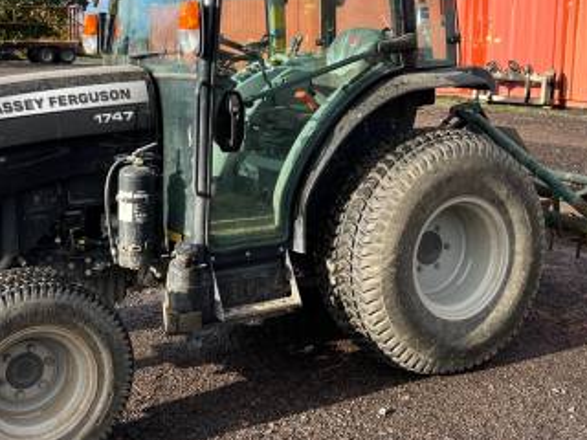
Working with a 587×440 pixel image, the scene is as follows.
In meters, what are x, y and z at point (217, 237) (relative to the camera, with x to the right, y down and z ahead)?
(-0.32, 0.07, 3.53)

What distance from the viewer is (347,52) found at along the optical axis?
3849mm

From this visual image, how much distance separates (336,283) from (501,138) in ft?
4.11

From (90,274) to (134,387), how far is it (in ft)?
2.05

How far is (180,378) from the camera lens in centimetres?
405

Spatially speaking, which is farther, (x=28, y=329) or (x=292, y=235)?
(x=292, y=235)

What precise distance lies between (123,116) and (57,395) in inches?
45.1

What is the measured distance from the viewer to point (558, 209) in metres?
4.74

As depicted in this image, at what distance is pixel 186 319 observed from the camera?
3.39 meters

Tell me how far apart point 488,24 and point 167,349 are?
14.0 meters

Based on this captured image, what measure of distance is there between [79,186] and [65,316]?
2.14 feet

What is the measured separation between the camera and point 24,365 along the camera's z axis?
10.5 ft

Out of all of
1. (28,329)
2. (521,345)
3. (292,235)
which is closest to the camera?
(28,329)

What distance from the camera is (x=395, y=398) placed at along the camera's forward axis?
12.5ft

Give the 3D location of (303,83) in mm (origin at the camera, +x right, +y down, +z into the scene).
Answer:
(45, -615, 3731)

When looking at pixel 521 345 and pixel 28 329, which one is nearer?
pixel 28 329

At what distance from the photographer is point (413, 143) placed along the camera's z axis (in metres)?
3.88

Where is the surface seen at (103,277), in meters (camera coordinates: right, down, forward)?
(-0.83, 0.25, 3.69)

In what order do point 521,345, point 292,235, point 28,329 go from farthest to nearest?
point 521,345
point 292,235
point 28,329

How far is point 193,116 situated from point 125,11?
0.90m

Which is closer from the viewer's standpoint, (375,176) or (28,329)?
(28,329)

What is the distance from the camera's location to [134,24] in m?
3.83

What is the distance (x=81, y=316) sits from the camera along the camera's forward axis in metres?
3.14
